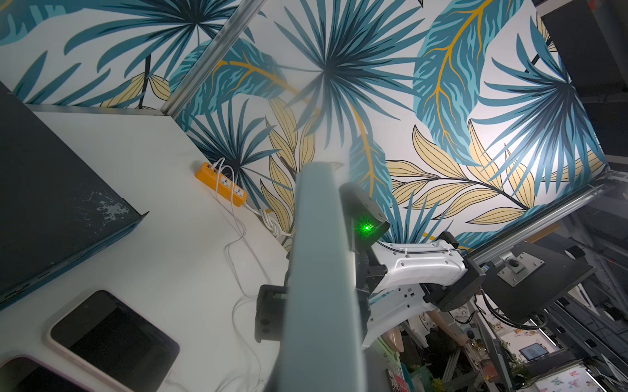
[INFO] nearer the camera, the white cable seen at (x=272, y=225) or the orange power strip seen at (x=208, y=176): orange power strip
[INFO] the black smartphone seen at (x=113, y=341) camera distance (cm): 29.3
